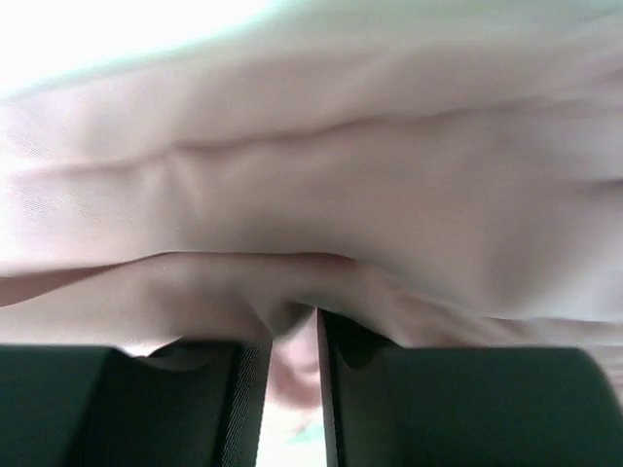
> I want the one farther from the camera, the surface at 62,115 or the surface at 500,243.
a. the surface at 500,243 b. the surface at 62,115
a
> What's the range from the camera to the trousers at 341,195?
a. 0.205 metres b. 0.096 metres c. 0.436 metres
b
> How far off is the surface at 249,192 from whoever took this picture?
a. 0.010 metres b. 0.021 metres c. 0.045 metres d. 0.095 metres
d
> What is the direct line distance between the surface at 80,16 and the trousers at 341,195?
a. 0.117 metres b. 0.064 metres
b
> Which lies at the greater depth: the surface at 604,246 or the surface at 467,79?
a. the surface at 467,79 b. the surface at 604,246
b
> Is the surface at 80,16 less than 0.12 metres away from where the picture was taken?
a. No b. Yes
b
